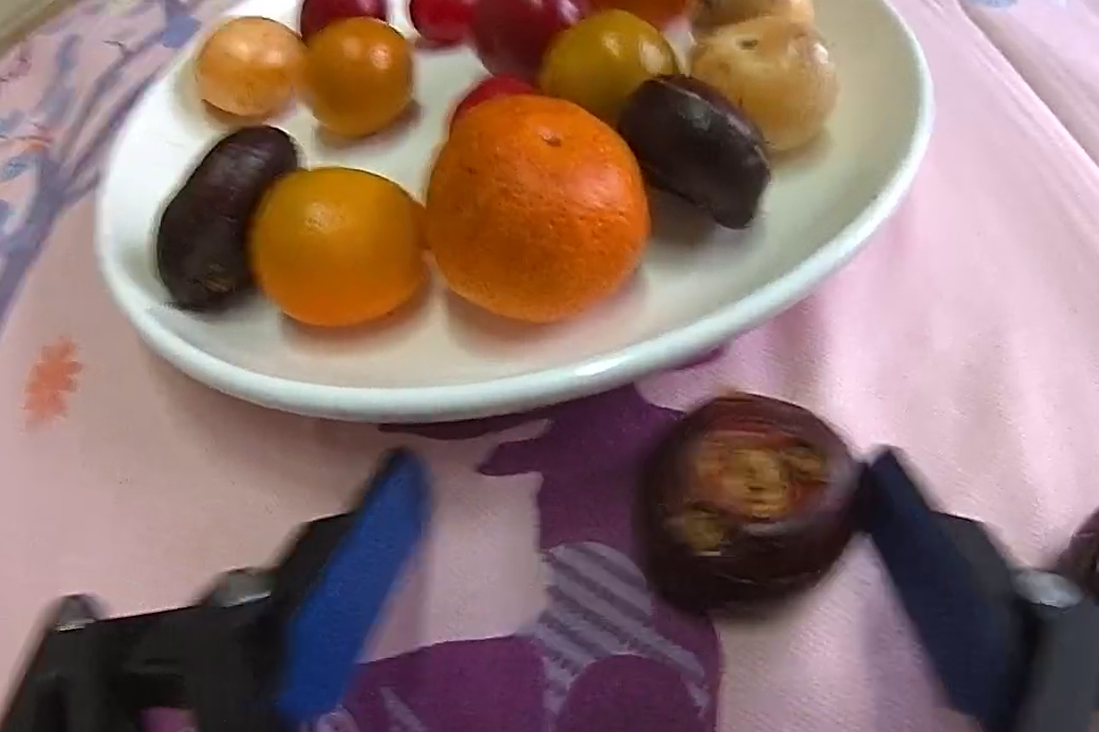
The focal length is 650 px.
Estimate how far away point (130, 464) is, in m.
0.12
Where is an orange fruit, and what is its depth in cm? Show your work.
Position in the image: (536, 195)
Edges: (537, 95), (537, 321)
Span in the image = 321 - 95 = 226 px
Real span ≈ 4.4 cm
Distance from the camera = focal length * real span / span in the image = 650 * 4.4 / 226 = 12.7 cm
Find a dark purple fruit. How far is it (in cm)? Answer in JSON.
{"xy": [747, 490], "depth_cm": 10.5}
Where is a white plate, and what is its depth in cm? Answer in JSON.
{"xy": [442, 357], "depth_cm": 13.6}
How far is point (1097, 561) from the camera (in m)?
0.09
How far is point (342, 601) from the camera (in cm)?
7.7
